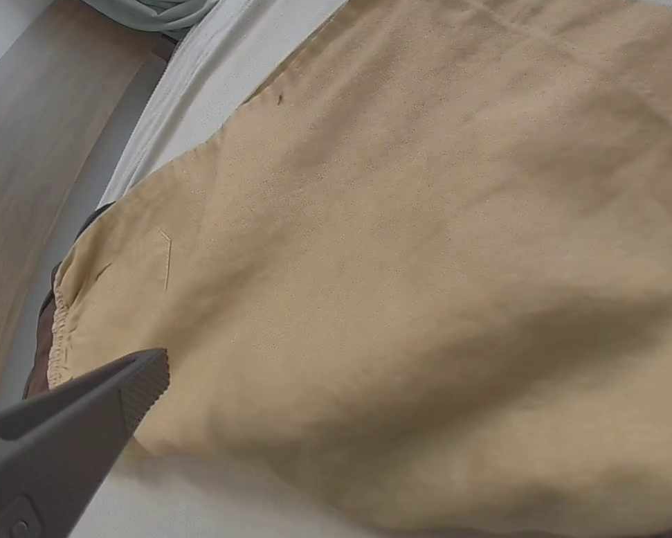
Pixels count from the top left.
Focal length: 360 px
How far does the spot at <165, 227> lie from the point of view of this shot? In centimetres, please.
Looks like 25.7 cm.
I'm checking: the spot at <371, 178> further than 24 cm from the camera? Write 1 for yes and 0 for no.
0
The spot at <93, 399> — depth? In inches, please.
Depth: 2.6 in.
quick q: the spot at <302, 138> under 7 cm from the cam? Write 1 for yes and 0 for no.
0
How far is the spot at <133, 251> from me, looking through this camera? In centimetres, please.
Depth: 27.7 cm.
